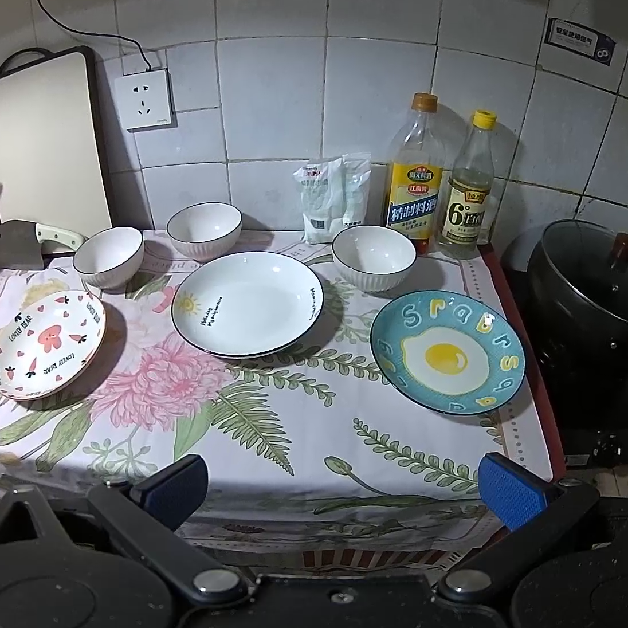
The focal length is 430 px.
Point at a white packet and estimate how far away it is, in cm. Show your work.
Location: (321, 180)
Edges: (300, 206), (344, 197)
Size in pixels = √((344 - 300)² + (206 - 197)²) = 45 px
Physical size ≈ 6.8 cm
Depth = focal length · physical size / size in pixels = 430 · 6.8 / 45 = 65.0 cm
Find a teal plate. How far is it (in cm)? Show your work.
Location: (448, 350)
Edges: (375, 319), (520, 384)
Size in pixels = √((520 - 375)² + (384 - 319)²) = 159 px
Physical size ≈ 19.9 cm
Depth = focal length · physical size / size in pixels = 430 · 19.9 / 159 = 53.8 cm
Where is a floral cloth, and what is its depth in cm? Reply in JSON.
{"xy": [318, 456], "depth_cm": 44.5}
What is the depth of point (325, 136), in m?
0.578
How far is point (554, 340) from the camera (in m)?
0.569
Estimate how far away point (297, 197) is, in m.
0.663
